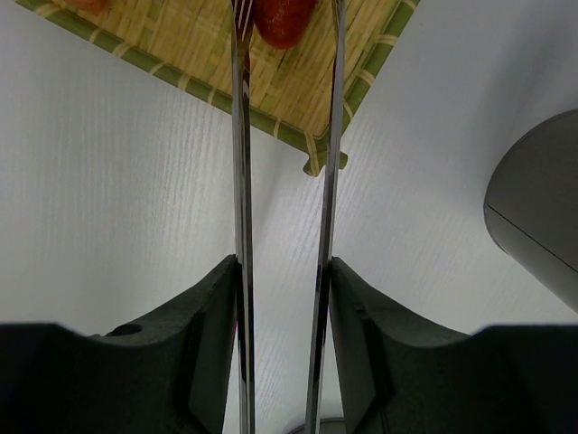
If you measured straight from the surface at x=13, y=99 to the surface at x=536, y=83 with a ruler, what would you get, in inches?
About 11.4 in
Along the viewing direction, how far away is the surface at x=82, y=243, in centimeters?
About 23.0 cm
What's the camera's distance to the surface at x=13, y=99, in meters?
About 0.192 m
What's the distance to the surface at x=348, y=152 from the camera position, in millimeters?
About 209 mm
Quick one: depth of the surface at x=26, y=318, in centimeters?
About 25.6 cm
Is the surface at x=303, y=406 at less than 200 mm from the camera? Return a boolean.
False
